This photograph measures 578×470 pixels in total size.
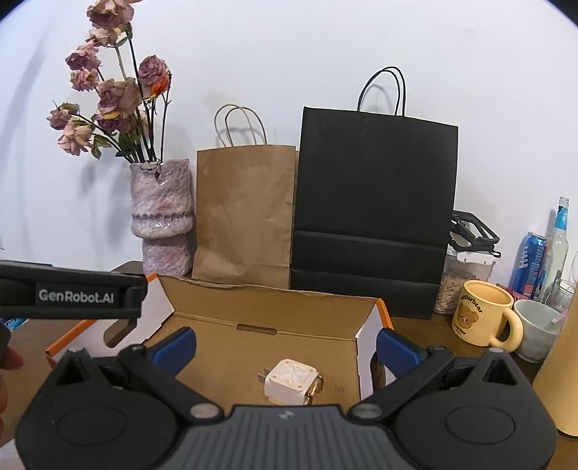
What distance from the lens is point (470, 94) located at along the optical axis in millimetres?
426

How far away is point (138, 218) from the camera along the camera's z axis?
1.590 feet

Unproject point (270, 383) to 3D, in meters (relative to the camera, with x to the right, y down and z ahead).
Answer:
(-0.018, 0.144, 0.243)

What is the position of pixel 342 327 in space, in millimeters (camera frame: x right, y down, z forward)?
(73, 125, 361)

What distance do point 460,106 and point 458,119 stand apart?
0.100 feet

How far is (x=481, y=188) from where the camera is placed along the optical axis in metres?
0.468

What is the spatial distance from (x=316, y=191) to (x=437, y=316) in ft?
1.014

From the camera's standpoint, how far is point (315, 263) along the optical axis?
1.477 ft

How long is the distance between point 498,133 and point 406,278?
1.253ft

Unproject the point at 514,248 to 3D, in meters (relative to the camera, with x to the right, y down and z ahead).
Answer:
(0.511, 0.013, 0.476)

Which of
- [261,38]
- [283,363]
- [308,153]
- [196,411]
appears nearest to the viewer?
[196,411]

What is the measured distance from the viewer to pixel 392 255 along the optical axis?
42.2 centimetres

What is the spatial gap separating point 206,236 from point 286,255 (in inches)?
6.83

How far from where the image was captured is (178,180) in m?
0.499

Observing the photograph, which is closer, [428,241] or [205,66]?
[428,241]

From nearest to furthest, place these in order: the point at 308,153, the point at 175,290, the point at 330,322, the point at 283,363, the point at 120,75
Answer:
the point at 283,363 → the point at 330,322 → the point at 175,290 → the point at 308,153 → the point at 120,75

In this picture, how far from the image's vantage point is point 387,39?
0.434 meters

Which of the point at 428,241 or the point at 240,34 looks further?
the point at 240,34

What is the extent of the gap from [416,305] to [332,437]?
0.444m

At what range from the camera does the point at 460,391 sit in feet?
0.175

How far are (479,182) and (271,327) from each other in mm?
493

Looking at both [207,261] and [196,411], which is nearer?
[196,411]

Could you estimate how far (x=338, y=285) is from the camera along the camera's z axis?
0.449 meters
